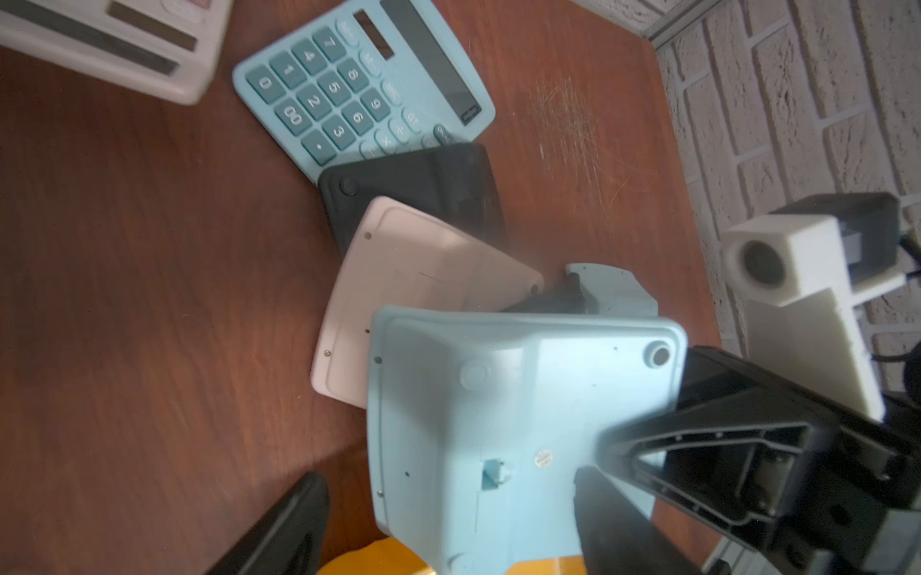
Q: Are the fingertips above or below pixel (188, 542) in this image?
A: above
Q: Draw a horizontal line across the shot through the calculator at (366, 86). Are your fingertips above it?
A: no
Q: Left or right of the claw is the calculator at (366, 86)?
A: left
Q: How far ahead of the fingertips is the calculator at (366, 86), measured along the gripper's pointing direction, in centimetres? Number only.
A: 19.2
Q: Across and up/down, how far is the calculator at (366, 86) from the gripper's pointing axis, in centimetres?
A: left 5.9 / up 10.8
